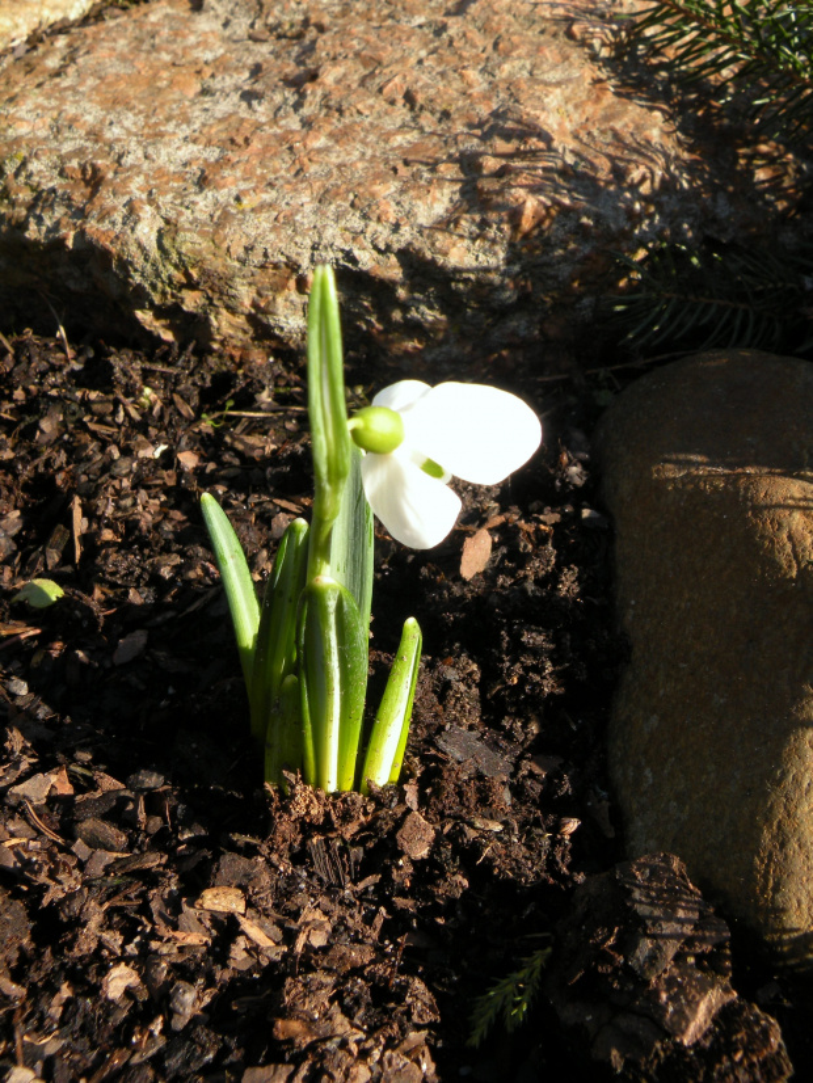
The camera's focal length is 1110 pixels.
**For this image, determine the depth of the green leaf at (327, 416).
A. 16.2 cm
B. 6.3 cm
C. 25.9 cm
D. 10.1 cm**
A

**Work out how far the surface at (803, 578) is from the camera's viewpoint.
A. 46.7 cm
B. 21.7 cm
C. 100.8 cm
D. 10.1 cm**
B

**Give an estimate of the distance between the snowdrop flower at (437, 451) and the white petal at (472, 430). Use cm.**
0.7 cm

**What's the length of the vector from the green leaf at (327, 416) to the surface at (67, 665)?
A. 6.4 cm
B. 11.4 cm**
B

**What's the depth to the surface at (232, 763)?
A. 66.8 cm
B. 115.3 cm
C. 22.4 cm
D. 38.7 cm**
C

**What's the distance from my viewpoint to the surface at (470, 685)?
A. 16.2 cm
B. 23.9 cm**
B

**Please report the distance between the lens and the white petal at (472, 430).
A. 32.4 cm
B. 17.2 cm
C. 9.2 cm
D. 60.8 cm**
B

**What's the distance from my viewpoint to the snowdrop flower at (437, 451)?
A. 11.8 cm
B. 17.1 cm**
B

